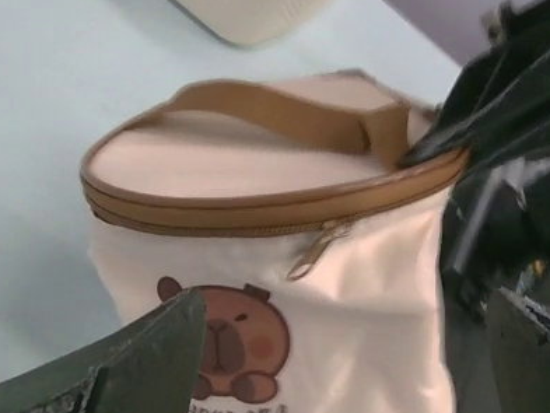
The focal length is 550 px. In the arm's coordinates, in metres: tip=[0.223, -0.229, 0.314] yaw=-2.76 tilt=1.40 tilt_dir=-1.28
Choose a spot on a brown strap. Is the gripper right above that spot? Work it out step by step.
Brown strap: pixel (275, 109)
Where the gripper would land: (225, 388)
Gap right in the image ≈ -0.003 m
Gap up in the image ≈ 0.116 m
Image right, in the arm's axes = (cos(yaw), sin(yaw)) = (cos(-2.76), sin(-2.76)) = (-0.928, -0.372)
Image up, in the arm's axes = (-sin(yaw), cos(yaw)) = (0.372, -0.928)
Move = gap right × image right + gap up × image up = -0.003 × (-0.928, -0.372) + 0.116 × (0.372, -0.928) = (0.046, -0.107) m
New position = tip + move = (0.223, -0.229) + (0.046, -0.107) = (0.269, -0.336) m
Length of the move = √(0.046² + (-0.107)²) = 0.116 m
Lined up (within 0.02 m)? 0.116 ≥ 0.02, so no
